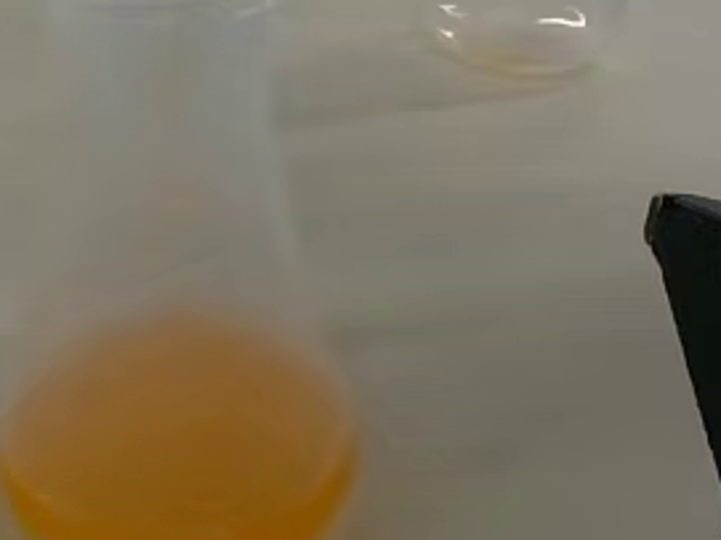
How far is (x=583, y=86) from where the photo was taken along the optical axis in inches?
19.83

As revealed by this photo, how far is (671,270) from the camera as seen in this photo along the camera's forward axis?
0.341 ft

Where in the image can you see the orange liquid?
(176,456)

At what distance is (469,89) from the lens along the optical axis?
1.617 ft

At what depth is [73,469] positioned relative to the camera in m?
0.227
